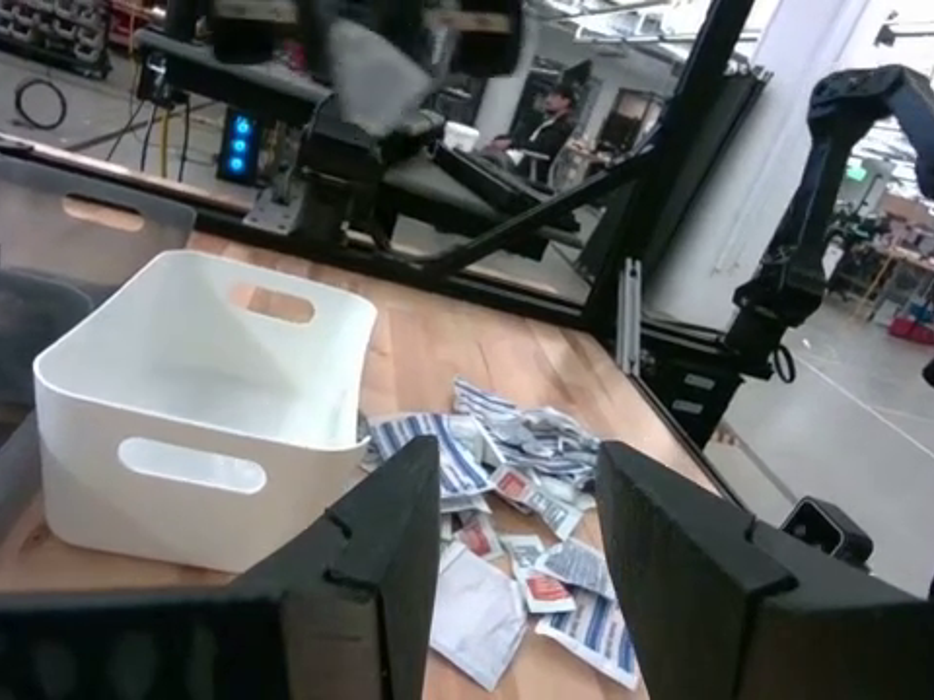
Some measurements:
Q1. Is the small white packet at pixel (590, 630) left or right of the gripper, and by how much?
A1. 5.3 centimeters right.

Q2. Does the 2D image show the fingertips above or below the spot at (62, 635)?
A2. Above.

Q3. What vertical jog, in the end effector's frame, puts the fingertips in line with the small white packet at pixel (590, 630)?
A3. 19.3 centimeters down.

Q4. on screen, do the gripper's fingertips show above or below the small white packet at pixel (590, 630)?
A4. Above.

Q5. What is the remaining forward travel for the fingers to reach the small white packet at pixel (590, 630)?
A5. Around 16.5 centimeters.

